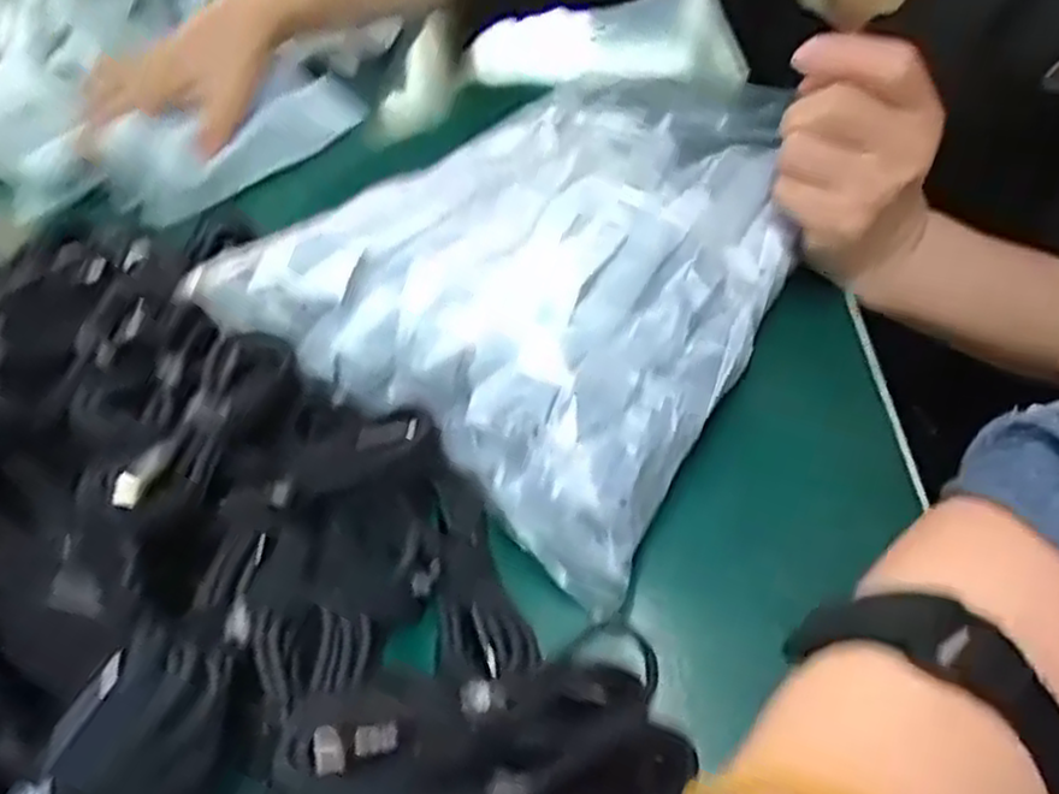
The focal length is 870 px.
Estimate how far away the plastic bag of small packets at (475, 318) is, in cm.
39.9
